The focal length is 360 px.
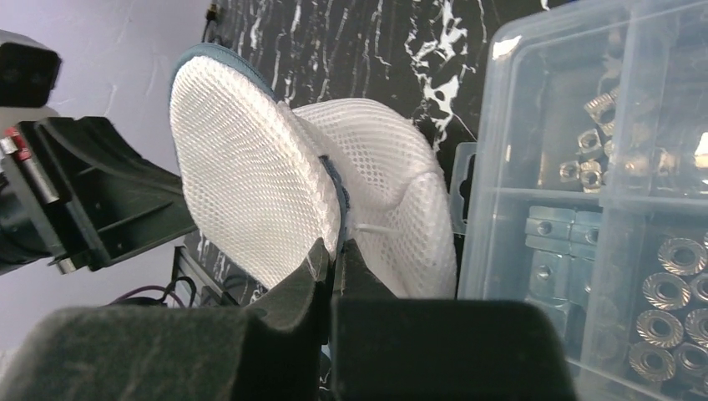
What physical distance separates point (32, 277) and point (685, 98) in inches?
32.79

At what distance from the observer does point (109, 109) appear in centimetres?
63.2

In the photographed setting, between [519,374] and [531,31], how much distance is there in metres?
0.14

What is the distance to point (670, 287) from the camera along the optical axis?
127 mm

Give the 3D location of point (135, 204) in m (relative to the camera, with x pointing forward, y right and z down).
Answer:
(0.238, -0.145, 0.000)

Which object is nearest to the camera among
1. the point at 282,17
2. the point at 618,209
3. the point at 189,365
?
the point at 189,365

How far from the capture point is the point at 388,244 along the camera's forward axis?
7.27 inches

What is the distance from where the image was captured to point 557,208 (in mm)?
158

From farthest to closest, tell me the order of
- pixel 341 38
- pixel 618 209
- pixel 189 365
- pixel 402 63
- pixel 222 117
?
pixel 341 38 > pixel 402 63 > pixel 222 117 > pixel 618 209 > pixel 189 365

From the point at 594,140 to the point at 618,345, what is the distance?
81 millimetres

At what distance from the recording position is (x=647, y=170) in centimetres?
13.1

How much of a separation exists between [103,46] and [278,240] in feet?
2.10

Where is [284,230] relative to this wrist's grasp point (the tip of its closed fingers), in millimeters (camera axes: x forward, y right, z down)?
(37, -28, -4)

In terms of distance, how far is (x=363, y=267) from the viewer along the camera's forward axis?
106 mm

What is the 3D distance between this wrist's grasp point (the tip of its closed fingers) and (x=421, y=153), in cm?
6.7

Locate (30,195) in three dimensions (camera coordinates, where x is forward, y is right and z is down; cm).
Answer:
(21.7, -19.6, -0.5)

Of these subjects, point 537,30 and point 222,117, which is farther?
point 222,117

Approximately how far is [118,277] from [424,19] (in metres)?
0.72

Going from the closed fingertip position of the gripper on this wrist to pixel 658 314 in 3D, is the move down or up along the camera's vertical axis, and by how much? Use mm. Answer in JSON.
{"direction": "down", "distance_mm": 22}

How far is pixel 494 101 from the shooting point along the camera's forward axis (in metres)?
0.15

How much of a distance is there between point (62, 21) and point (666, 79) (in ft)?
2.56

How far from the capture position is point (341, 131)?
19.8 cm

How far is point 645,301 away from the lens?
132mm

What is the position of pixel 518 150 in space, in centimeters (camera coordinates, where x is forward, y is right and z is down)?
(14.6, 6.7, -2.2)

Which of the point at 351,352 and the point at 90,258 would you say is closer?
the point at 351,352

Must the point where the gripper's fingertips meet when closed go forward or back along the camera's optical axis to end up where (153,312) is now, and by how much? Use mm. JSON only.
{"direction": "back", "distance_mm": 116}

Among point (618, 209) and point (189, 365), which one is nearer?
point (189, 365)
